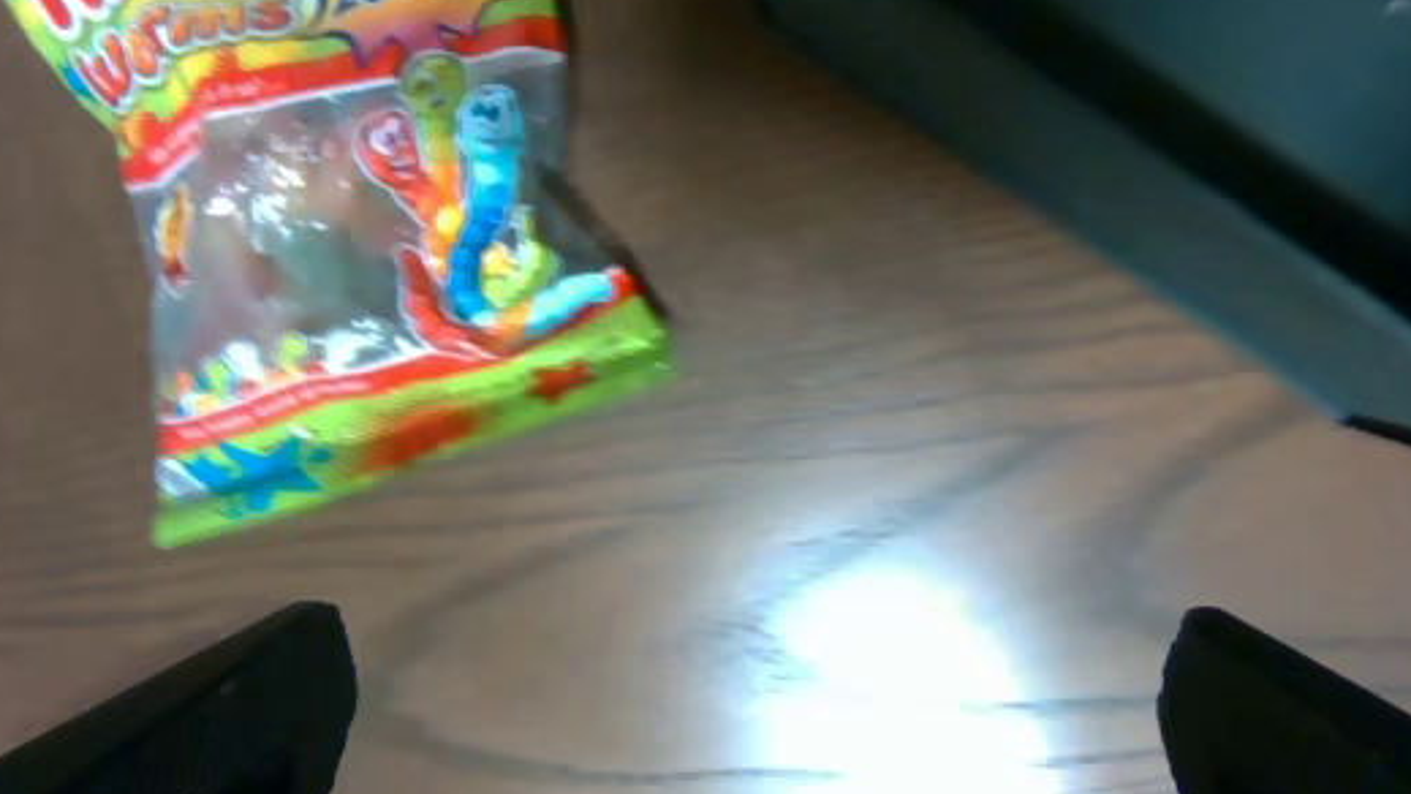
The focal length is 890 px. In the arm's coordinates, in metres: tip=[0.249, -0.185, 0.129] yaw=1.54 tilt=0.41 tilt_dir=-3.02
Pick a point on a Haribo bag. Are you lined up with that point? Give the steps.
Haribo bag: at (286, 9)
Spot straight below the gripper: (778, 442)
Gap right in the picture ≈ -0.115 m
Gap up in the picture ≈ 0.105 m
Picture right, in the arm's axes = (cos(yaw), sin(yaw)) = (cos(1.54), sin(1.54)) = (0.031, 1.000)
Picture up, in the arm's axes = (-sin(yaw), cos(yaw)) = (-1.000, 0.031)
Move = gap right · picture right + gap up · picture up = -0.115 · (0.031, 1.000) + 0.105 · (-1.000, 0.031) = (-0.109, -0.112) m
Target = tip + move = (0.249, -0.185) + (-0.109, -0.112) = (0.140, -0.297) m
Distance to move = √((-0.109)² + (-0.112)²) = 0.156 m
Lined up (within 0.02 m)? 0.156 ≥ 0.02, so no
